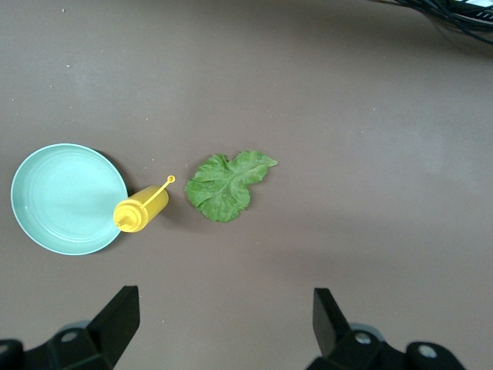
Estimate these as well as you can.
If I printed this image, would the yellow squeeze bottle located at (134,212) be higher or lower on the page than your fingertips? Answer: higher
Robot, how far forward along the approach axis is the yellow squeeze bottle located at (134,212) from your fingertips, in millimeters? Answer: 235 mm
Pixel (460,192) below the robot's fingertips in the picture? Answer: no
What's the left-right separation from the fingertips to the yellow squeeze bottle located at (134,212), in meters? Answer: 0.139 m left
